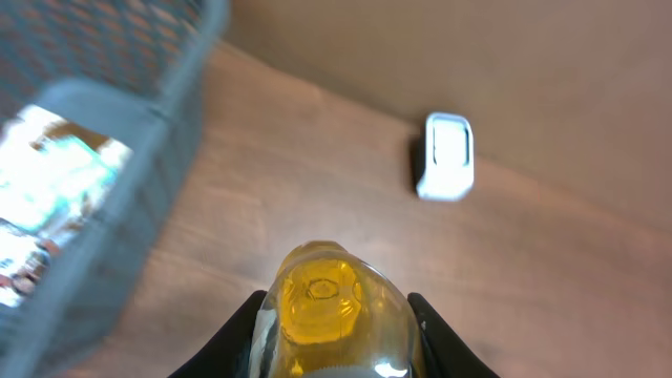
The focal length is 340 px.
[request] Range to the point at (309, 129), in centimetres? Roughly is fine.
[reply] About 62 cm.
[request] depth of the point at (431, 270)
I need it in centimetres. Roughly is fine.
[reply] 58 cm or so.
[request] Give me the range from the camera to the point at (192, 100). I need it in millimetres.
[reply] It's about 394 mm away.
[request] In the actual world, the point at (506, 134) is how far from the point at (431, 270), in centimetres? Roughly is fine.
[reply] Roughly 29 cm.
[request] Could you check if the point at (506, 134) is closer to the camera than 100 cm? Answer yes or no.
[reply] yes
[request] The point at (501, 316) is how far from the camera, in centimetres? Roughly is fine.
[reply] It's roughly 59 cm from the lens.
